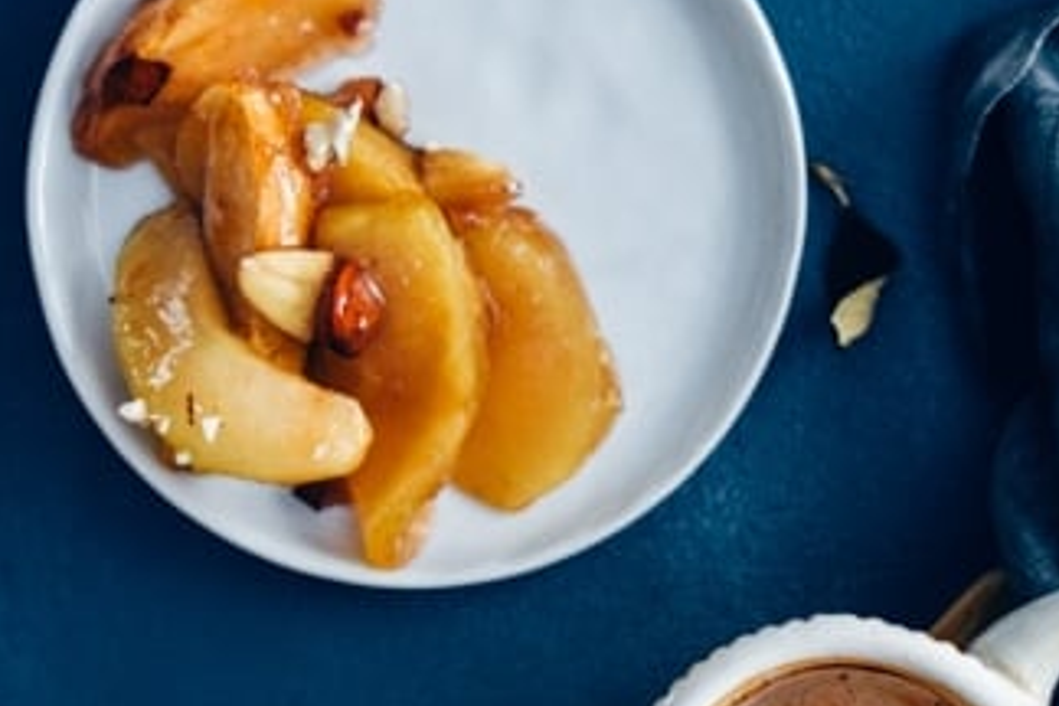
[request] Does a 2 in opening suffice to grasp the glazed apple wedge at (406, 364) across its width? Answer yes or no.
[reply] yes
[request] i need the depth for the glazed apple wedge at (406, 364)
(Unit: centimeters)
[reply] I'd estimate 88.7 cm.
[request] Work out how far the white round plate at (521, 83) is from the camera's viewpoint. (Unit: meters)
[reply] The camera is 0.916 m from the white round plate at (521, 83).
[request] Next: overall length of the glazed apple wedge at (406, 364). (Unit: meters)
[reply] Best guess, 0.077 m.
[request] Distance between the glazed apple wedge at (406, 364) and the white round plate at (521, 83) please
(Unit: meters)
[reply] That's roughly 0.071 m.
